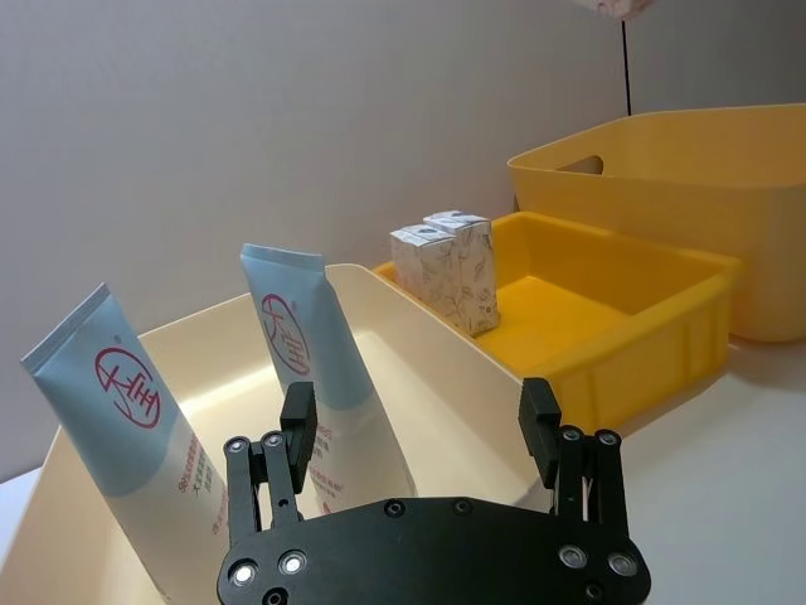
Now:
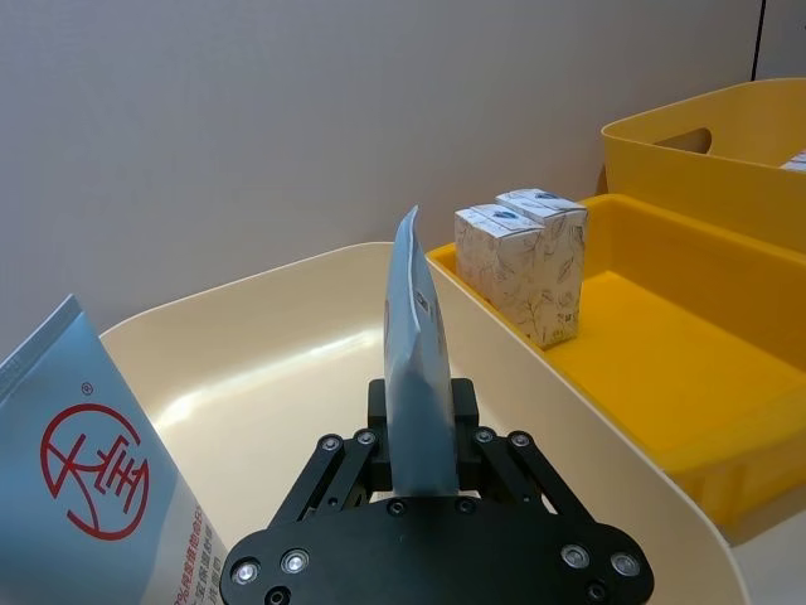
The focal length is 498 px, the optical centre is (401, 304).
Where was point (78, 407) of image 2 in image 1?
[114, 349]
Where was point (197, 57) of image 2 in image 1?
[175, 128]
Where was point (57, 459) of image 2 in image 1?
[104, 374]
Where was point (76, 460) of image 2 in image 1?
[115, 378]
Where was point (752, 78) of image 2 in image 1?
[629, 114]
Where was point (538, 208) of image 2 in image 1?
[452, 223]
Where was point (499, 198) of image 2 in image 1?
[425, 220]
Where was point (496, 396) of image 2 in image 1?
[429, 370]
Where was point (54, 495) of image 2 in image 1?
[105, 390]
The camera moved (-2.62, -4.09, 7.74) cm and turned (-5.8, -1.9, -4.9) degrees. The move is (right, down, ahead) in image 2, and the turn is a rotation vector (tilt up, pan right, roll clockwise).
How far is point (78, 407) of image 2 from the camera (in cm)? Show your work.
Same point in image 1: (114, 349)
Lens distortion: small
With the camera's turn undone = (114, 349) rotated by (5.8, 1.9, 4.9) degrees = (135, 275)
Parallax in y = 275 − 407 = -132 px
Pixels from centre = 275 − 304 = -29 px
Depth = (focal length × move down − pixels from centre × move ahead) ÷ parallax = (498 × (-4.09) − (-29) × 7.74) ÷ (-132) = (-2036.82 − (-224.46)) ÷ (-132) = -1812.36 ÷ (-132) = 13.7 cm
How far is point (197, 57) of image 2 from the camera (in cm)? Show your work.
Same point in image 1: (175, 128)
Lens distortion: small
With the camera's turn undone = (175, 128) rotated by (5.8, 1.9, 4.9) degrees = (204, 53)
Parallax in x = 204 − 197 = 7 px, too small to triangulate
Depth by eye ≈ 31.2 cm
